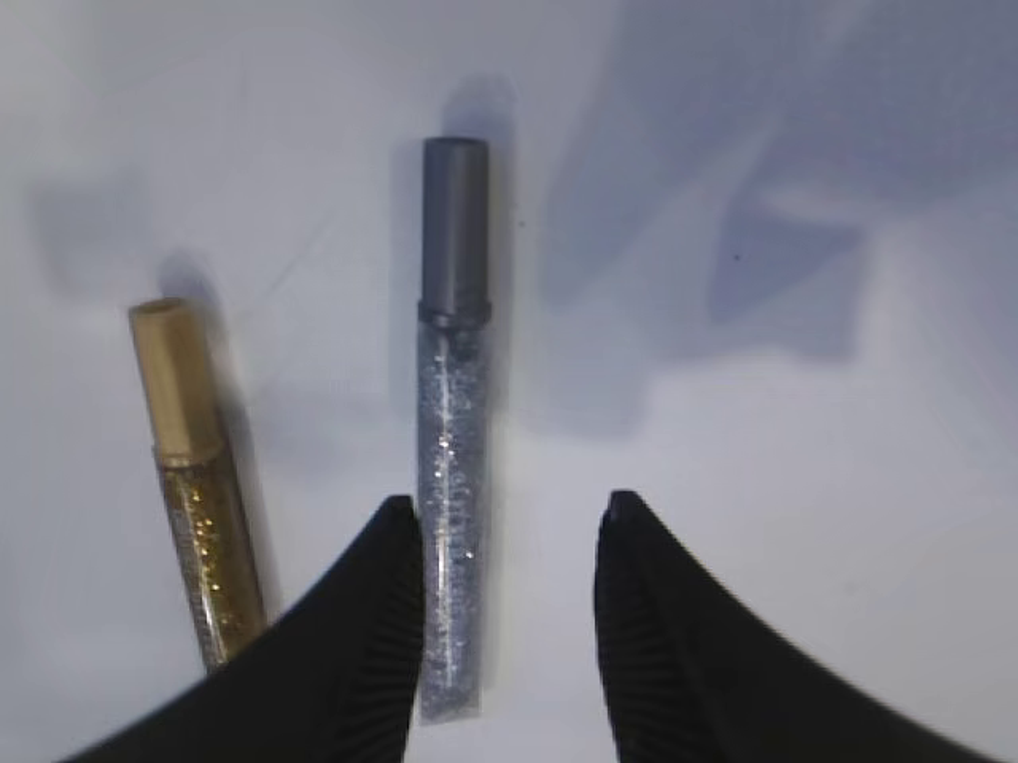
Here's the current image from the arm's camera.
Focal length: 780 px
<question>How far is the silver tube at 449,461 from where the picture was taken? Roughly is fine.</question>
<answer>about 6 inches</answer>
